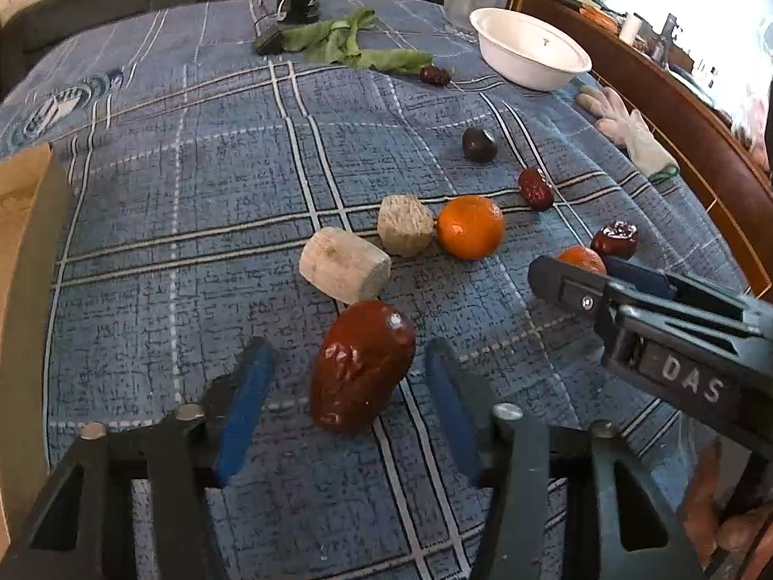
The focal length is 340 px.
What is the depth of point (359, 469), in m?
0.103
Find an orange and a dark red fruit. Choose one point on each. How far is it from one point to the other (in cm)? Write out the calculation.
Orange: at (469, 222), depth ≈ 14.9 cm
Dark red fruit: at (534, 189), depth ≈ 18.4 cm
Difference across the image ≈ 6.3 cm
Depth difference = 18.4 - 14.9 = 3.5 cm
Total distance = sqrt(difference across the image^2 + depth difference^2) = sqrt(6.3^2 + 3.5^2) = 7.2 cm
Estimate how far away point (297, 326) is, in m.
0.134
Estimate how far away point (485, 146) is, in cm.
20.5
